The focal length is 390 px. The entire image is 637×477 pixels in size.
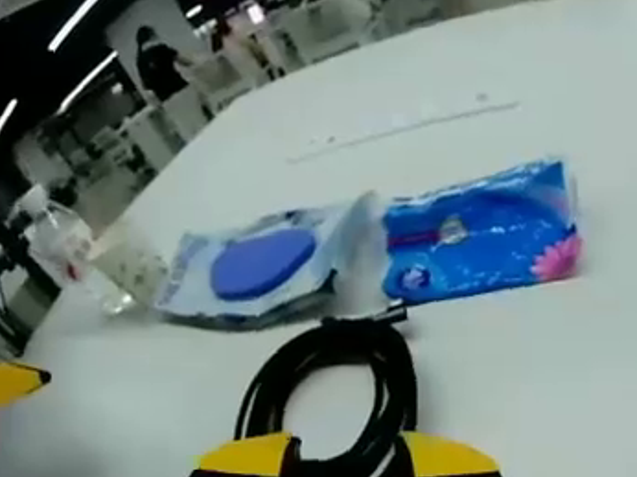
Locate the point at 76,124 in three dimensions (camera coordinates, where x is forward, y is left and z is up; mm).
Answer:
(4390, 3289, 1563)

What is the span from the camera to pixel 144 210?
2.264 ft

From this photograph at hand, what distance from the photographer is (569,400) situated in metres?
0.141

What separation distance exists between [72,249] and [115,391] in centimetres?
16.4

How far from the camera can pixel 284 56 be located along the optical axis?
2855mm

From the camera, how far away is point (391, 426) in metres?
0.169

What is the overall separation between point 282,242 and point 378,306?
12.1 centimetres

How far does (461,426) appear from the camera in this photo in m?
0.161

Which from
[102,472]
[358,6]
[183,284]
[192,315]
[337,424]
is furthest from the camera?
[358,6]

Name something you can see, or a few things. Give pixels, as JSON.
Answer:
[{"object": "cable", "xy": [328, 409]}]

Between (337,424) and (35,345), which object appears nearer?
(337,424)

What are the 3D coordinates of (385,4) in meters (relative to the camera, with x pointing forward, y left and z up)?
(2.494, -0.477, 1.744)

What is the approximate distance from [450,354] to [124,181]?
4.816m

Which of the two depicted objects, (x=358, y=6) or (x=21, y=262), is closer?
(x=21, y=262)

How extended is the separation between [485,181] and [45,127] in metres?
5.670

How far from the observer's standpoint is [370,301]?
9.97 inches

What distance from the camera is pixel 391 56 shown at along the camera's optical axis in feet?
2.408

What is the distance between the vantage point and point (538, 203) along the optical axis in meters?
0.220
